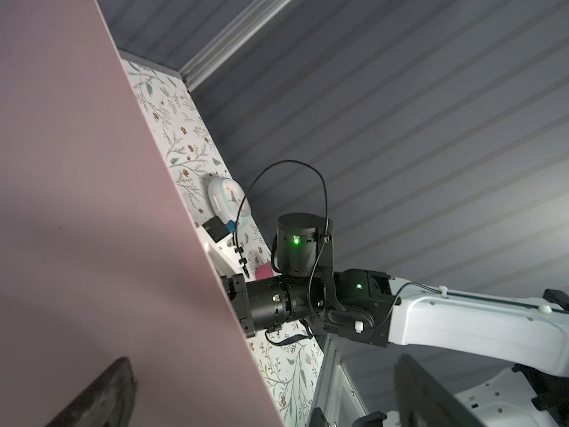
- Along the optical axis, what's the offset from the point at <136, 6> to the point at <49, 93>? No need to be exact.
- About -15 inches
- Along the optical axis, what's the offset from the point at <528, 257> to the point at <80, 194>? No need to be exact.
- About -21 inches
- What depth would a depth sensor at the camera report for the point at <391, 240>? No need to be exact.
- About 27 inches
